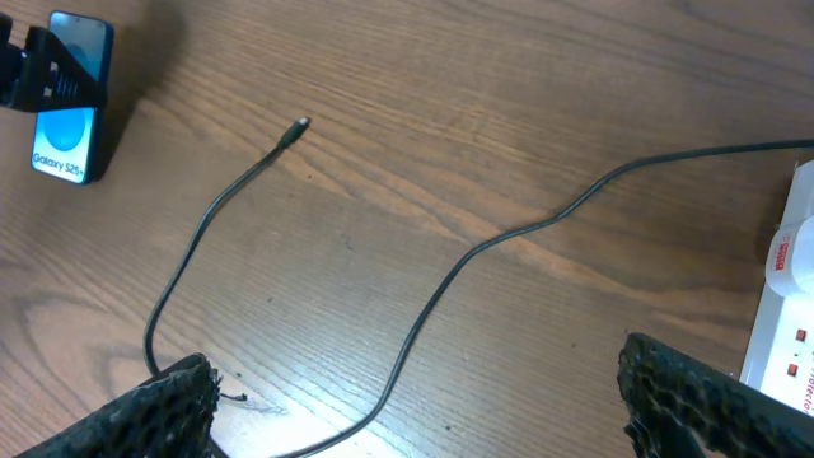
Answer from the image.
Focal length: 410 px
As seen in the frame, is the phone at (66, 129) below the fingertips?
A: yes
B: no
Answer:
B
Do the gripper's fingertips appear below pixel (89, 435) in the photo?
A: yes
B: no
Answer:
B
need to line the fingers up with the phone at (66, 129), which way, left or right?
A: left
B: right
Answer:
A
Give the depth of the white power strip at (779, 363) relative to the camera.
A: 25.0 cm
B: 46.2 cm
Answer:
A
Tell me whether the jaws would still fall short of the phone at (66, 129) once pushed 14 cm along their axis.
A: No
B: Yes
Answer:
B
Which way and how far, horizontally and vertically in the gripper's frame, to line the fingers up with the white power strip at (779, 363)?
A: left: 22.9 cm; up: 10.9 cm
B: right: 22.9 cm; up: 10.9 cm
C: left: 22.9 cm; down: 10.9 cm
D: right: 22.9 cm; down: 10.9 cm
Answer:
D
